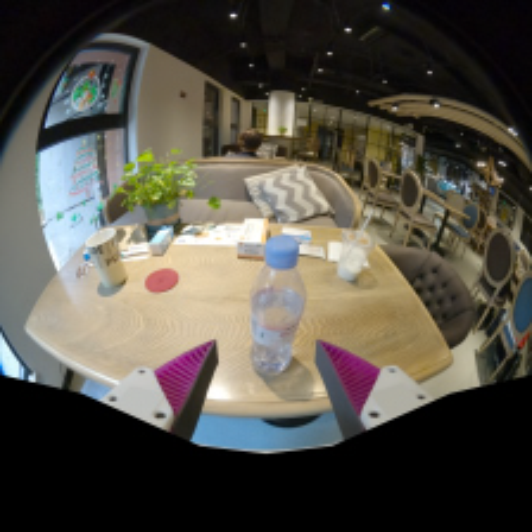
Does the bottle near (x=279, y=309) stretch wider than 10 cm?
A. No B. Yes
A
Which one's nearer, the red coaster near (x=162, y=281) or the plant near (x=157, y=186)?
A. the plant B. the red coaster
B
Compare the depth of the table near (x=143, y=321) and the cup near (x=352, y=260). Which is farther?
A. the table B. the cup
B
